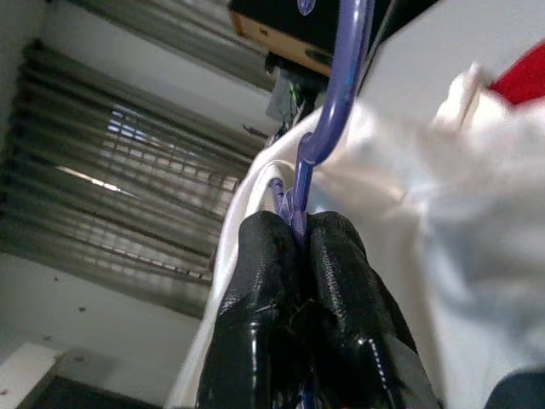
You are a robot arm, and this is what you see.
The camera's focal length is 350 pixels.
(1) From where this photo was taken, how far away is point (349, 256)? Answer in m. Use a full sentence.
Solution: As far as I can tell, point (349, 256) is 0.070 meters from the camera.
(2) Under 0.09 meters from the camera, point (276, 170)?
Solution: no
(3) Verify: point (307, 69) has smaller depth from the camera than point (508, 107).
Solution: no
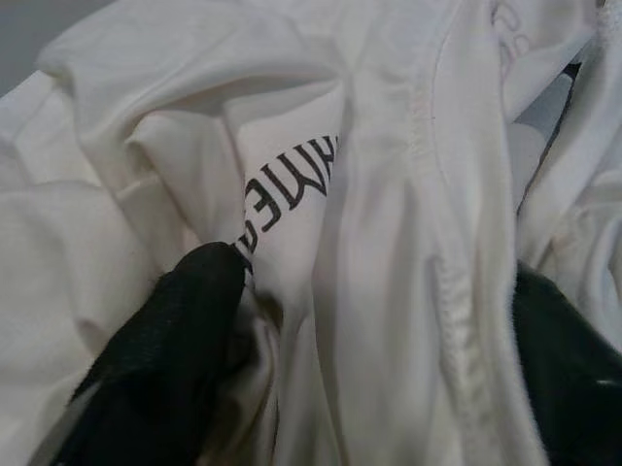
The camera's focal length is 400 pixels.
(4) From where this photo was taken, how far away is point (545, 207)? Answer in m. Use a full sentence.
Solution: As far as I can tell, point (545, 207) is 0.101 meters from the camera.
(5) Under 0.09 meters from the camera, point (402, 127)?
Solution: no
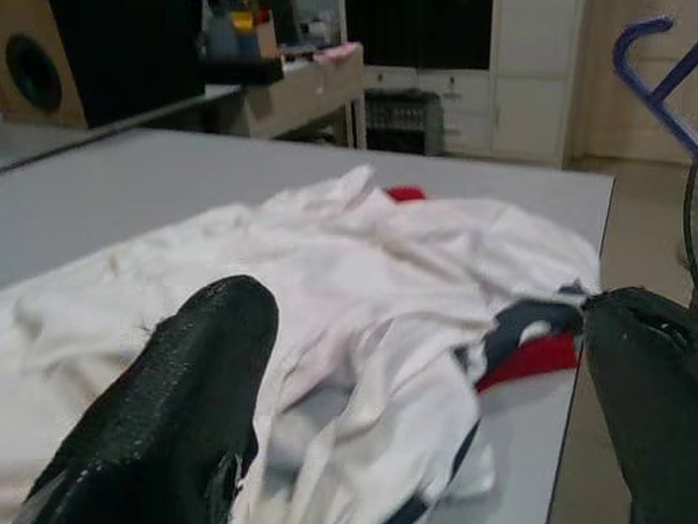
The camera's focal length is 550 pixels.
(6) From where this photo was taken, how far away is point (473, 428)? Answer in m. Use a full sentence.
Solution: As far as I can tell, point (473, 428) is 0.261 meters from the camera.
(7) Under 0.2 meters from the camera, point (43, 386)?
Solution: no
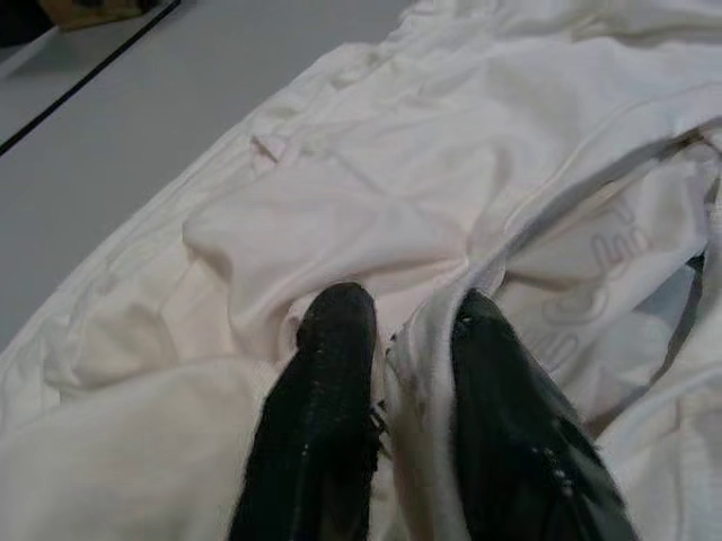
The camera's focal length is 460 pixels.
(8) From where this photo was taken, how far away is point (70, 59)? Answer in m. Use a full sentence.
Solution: As far as I can tell, point (70, 59) is 0.793 meters from the camera.
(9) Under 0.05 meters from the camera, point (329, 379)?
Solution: no
